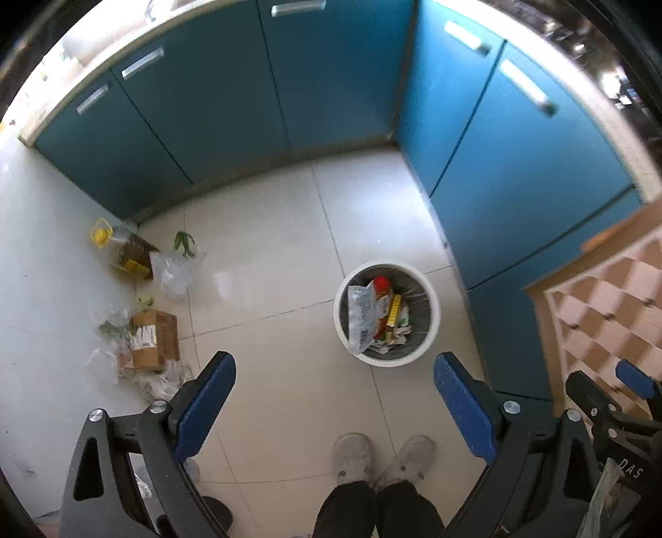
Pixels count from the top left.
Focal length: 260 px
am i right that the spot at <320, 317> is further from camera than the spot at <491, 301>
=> Yes
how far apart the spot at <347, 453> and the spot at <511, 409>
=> ~75.4cm
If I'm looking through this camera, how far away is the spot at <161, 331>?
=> ~71.2cm
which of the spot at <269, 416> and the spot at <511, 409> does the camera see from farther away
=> The spot at <269, 416>
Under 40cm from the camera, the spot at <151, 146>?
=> No
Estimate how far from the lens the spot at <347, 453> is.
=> ~63.8cm
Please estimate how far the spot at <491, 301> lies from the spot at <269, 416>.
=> ~76.4cm
